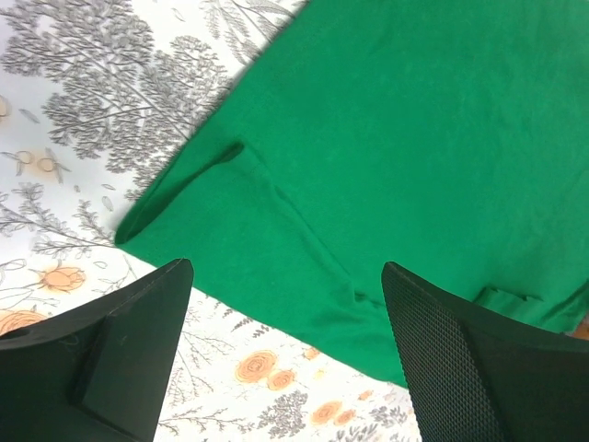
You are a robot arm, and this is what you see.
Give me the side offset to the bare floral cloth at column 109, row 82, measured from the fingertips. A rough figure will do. left by 8 centimetres
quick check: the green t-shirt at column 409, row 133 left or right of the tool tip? right
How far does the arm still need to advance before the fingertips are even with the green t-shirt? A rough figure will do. 13 centimetres
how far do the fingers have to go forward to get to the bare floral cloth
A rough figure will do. 7 centimetres
